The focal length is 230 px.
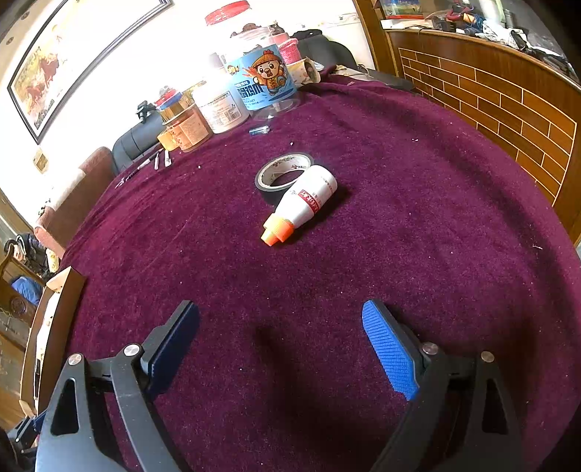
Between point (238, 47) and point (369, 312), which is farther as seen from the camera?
point (238, 47)

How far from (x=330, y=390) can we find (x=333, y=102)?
13.02 inches

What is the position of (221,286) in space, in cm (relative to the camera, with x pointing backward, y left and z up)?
(-16.0, 5.1, -3.7)

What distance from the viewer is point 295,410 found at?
3.57 inches

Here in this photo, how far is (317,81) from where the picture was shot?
0.380 m

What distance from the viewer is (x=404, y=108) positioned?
0.195 metres

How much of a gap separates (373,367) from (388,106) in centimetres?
25.5

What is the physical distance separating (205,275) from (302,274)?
81 mm

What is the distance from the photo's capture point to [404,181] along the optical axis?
163mm

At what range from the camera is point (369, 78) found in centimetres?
34.0

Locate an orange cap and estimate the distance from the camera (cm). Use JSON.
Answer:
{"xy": [278, 228], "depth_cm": 15.7}

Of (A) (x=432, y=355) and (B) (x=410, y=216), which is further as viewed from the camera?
(B) (x=410, y=216)

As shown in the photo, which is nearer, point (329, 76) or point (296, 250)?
point (296, 250)

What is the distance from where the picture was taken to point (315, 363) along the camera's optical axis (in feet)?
0.346

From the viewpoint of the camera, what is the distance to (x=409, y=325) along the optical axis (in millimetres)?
100

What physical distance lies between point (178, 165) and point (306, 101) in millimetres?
255

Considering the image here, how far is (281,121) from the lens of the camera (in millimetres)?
320

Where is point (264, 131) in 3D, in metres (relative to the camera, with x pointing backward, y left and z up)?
(-0.309, 0.037, 0.154)

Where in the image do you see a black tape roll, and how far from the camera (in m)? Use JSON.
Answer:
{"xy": [282, 176], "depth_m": 0.219}

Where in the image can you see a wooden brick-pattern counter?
(513, 107)
